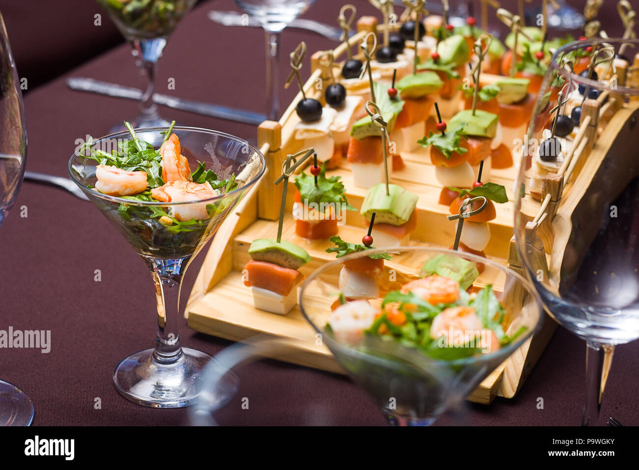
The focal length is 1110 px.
length of the second martini glass with salad at <166, 231>:
16.9 centimeters
greater camera distance (the cooked shrimp at <463, 329>, the second martini glass with salad at <166, 231>):
the second martini glass with salad
